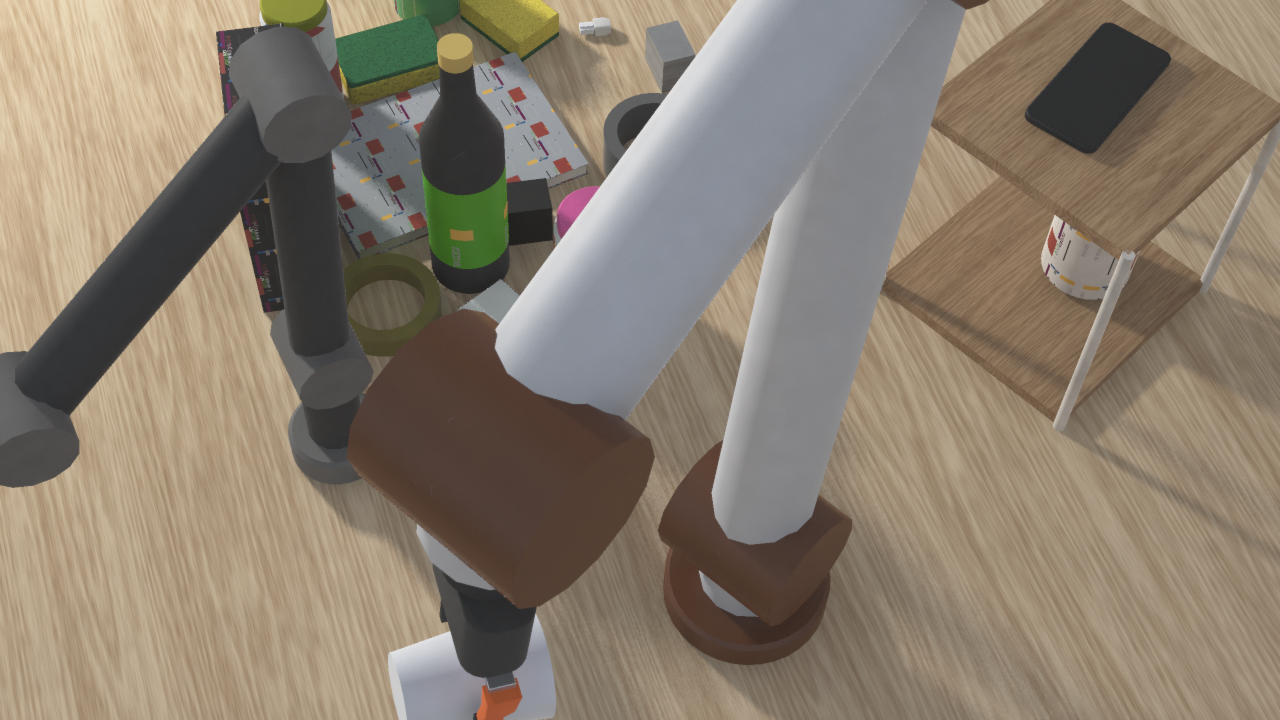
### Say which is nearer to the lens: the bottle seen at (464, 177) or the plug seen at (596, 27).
The bottle

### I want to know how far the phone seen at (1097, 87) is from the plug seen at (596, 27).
About 0.59 m

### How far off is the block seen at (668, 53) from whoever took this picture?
About 1.92 m

